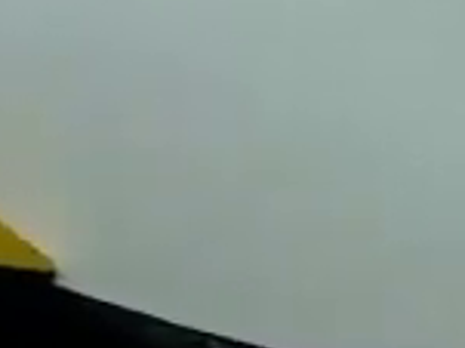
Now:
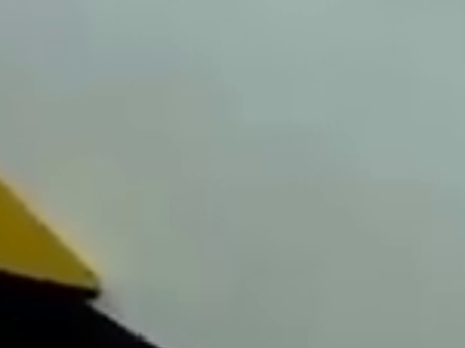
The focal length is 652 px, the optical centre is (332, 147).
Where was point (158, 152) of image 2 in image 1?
[109, 142]
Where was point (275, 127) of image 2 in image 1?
[208, 104]
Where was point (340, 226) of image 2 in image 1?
[272, 187]
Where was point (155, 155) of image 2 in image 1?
[106, 146]
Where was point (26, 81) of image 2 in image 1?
out of view
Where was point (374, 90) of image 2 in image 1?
[295, 57]
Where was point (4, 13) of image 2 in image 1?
out of view
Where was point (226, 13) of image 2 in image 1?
[160, 8]
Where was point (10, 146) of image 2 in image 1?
out of view
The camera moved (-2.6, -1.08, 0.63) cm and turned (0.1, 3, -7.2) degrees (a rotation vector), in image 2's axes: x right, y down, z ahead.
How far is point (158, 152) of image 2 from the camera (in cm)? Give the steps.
Match in image 1: (109, 142)
Lens distortion: too large to triangulate
Depth by eye ≈ 16.8 cm
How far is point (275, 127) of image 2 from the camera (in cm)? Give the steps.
Match in image 1: (208, 104)
Lens distortion: small
Corrected for the turn = (208, 104) rotated by (-0.1, -3, 7.2) degrees = (179, 87)
Disparity in x = 179 − 275 = -96 px
Pixels from centre = 179 − 332 = -153 px
Depth = (focal length × move right − pixels from centre × move ahead) / disparity = (652 × (-2.6) − (-153) × 0.63) / (-96) = (-1695.2 − (-96.39)) / (-96) = -1598.81 / (-96) = 16.7 cm
